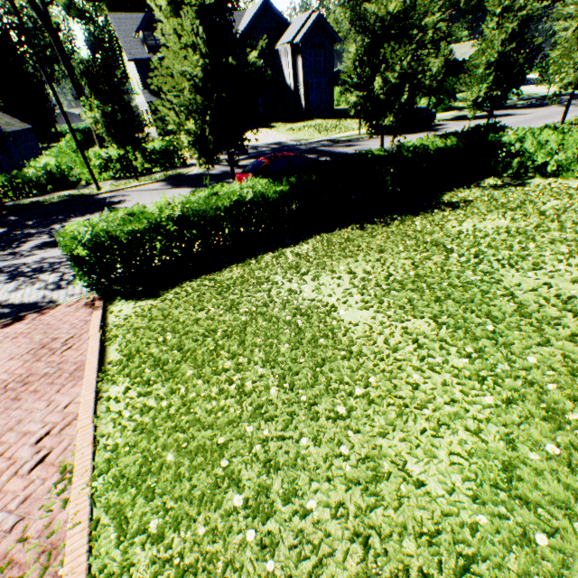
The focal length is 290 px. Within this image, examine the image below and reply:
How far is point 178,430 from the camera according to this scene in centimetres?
346

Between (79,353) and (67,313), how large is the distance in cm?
224

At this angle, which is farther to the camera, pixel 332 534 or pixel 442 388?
pixel 442 388

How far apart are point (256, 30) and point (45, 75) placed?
88.8ft

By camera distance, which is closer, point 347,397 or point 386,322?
point 347,397

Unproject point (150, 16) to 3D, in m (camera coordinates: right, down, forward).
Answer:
(-13.38, -26.28, 27.89)

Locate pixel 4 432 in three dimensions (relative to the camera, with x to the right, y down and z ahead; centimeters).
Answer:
(-385, 194, 392)

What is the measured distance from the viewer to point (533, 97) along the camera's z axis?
3428 centimetres

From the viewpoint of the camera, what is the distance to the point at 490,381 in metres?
3.24

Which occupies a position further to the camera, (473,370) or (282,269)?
(282,269)

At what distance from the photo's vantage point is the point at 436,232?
7.21 meters

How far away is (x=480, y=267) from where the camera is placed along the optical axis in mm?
5531

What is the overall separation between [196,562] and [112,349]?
4.15 m

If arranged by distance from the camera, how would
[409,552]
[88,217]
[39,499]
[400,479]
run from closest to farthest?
[409,552] → [400,479] → [39,499] → [88,217]

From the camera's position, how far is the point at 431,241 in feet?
22.3

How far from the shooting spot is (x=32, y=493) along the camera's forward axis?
308 cm

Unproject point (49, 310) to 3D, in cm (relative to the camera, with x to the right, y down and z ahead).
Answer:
(-603, 53, 727)

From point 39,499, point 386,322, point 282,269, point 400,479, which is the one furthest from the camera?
point 282,269

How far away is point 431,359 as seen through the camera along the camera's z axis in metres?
3.74

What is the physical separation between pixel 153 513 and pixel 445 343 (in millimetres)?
3850

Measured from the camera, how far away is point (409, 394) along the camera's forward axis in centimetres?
328

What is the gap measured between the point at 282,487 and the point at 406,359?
7.06 feet

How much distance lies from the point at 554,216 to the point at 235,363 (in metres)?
8.27
